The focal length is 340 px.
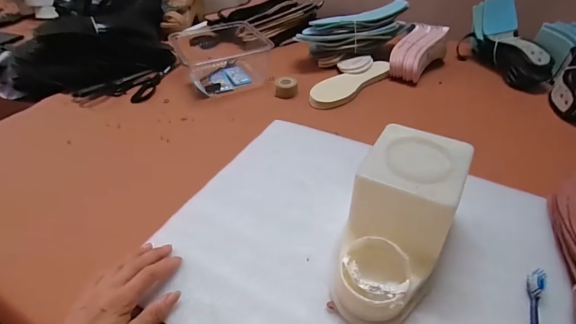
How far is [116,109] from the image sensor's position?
697 mm

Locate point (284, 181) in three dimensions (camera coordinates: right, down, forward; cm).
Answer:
(-0.5, 2.8, 49.5)

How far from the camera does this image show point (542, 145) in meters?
0.51

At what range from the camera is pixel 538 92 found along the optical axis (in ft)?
2.24

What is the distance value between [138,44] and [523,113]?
2.865 feet

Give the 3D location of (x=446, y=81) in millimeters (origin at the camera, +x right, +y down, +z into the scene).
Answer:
(343, -175, 735)

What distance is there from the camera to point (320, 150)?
0.54 m

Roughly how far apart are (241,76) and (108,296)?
55.3 cm

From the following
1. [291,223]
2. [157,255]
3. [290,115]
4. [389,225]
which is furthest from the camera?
[290,115]

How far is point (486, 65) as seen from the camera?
2.511ft

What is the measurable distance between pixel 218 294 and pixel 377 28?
0.66m

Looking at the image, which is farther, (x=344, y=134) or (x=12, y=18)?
(x=12, y=18)

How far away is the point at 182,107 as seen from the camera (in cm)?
69.1

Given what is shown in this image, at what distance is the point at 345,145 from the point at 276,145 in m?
0.11

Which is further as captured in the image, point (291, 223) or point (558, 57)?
point (558, 57)

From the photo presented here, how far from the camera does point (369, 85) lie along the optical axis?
69.2 cm

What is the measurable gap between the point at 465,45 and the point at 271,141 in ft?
1.89

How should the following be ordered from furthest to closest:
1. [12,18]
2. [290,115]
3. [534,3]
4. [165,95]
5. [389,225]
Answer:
[12,18] → [534,3] → [165,95] → [290,115] → [389,225]

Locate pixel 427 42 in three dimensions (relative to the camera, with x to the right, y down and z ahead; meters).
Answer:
(0.298, -0.255, 0.725)

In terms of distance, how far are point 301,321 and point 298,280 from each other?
46 mm

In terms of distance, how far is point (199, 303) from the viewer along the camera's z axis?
1.181ft

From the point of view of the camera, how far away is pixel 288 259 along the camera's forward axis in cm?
39.9

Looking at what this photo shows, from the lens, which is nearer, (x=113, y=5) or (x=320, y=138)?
(x=320, y=138)
